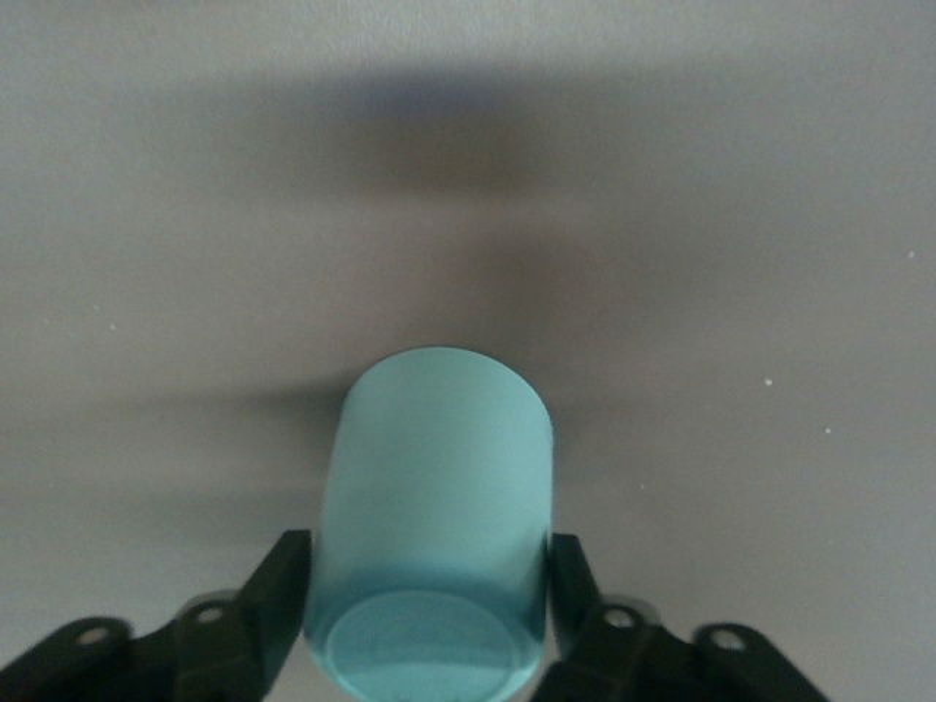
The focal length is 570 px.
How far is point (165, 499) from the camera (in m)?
0.216
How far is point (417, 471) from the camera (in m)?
0.142
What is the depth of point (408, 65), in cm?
14.8
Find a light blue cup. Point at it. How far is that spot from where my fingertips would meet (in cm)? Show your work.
Where the fingertips would meet: pixel (434, 559), depth ≈ 16.4 cm
Light blue cup: pixel (427, 607), depth ≈ 12.4 cm
Forward = object depth - fingertip depth = 12.4 - 16.4 = -4.0 cm
Right of the fingertips ≈ 0.1 cm
Down from the fingertips ≈ -0.4 cm
Total distance = √(forward² + right² + down²) = √((-4.0)² + 0.1² + (-0.4)²) = 4.0 cm
